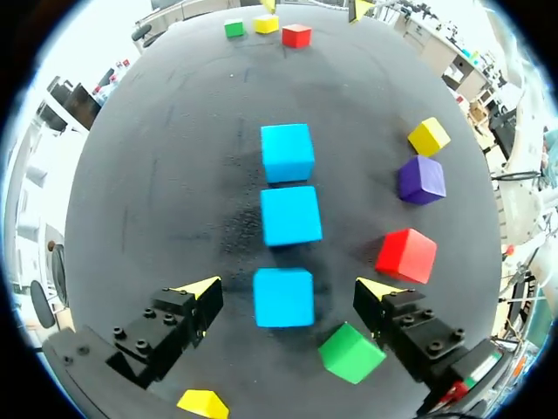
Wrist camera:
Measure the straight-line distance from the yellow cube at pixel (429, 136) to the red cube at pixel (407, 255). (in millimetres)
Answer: ~118 millimetres
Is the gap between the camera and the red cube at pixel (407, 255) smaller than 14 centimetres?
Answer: yes
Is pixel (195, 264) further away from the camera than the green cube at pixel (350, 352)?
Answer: yes
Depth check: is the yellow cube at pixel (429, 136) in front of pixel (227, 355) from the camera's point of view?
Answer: no
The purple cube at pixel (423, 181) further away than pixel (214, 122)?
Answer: no
